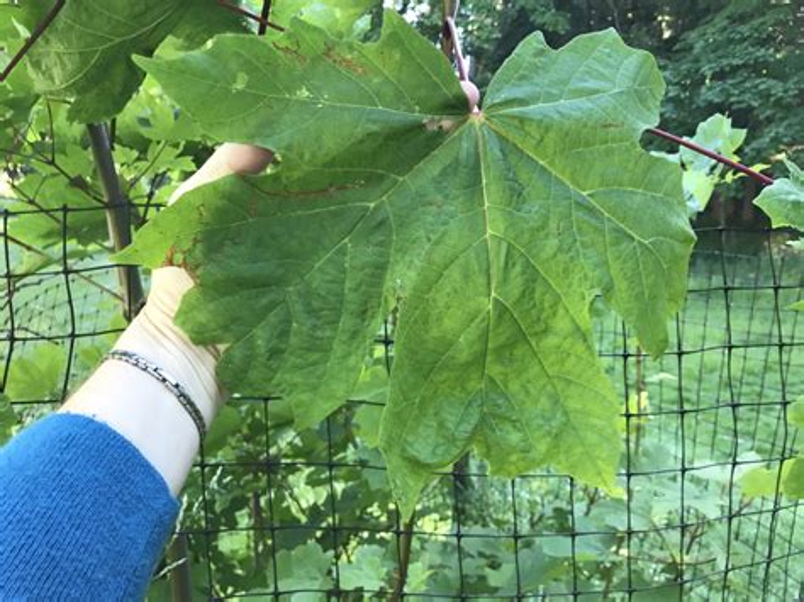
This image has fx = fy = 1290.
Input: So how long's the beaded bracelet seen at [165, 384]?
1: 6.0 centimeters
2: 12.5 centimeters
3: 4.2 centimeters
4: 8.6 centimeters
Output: 1: 6.0 centimeters
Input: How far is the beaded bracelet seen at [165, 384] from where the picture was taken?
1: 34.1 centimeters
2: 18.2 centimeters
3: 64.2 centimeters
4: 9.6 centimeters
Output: 3: 64.2 centimeters
